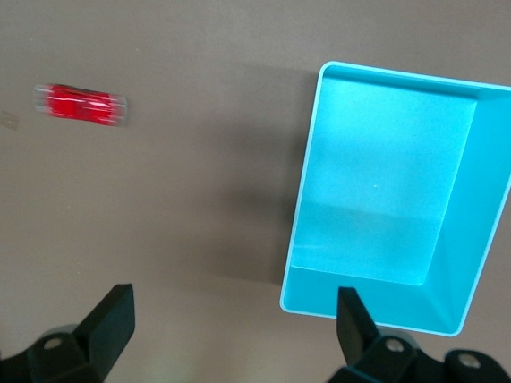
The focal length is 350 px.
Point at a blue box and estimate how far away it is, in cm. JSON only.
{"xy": [413, 154], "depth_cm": 49.8}
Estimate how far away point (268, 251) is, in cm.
54.5
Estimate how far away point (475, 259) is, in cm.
43.9
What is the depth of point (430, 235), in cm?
52.8
